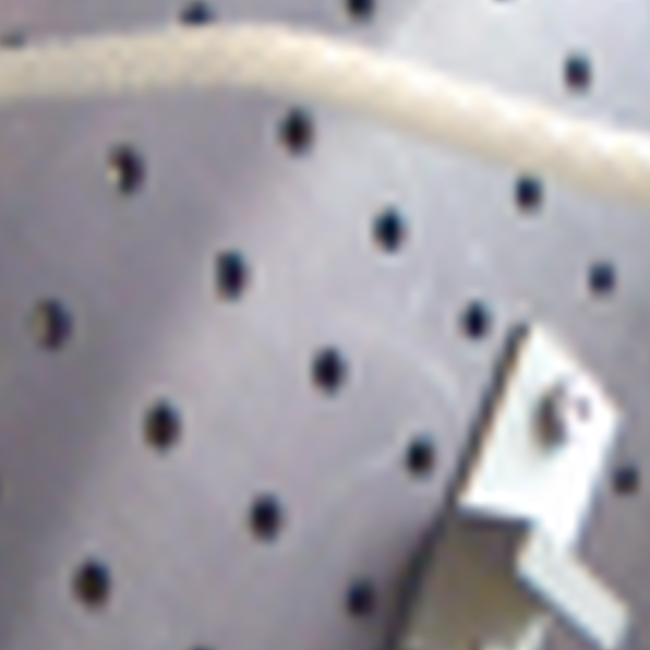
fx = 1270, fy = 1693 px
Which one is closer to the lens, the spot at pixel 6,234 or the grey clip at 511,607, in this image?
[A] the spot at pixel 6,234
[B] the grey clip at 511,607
A
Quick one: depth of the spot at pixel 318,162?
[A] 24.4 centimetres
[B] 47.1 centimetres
A
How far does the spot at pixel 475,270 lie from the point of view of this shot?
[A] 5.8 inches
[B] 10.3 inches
B
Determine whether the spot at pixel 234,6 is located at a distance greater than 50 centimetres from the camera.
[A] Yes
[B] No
B
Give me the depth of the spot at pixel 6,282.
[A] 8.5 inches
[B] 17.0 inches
A
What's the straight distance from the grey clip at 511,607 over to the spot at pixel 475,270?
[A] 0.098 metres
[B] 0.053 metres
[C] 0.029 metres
B
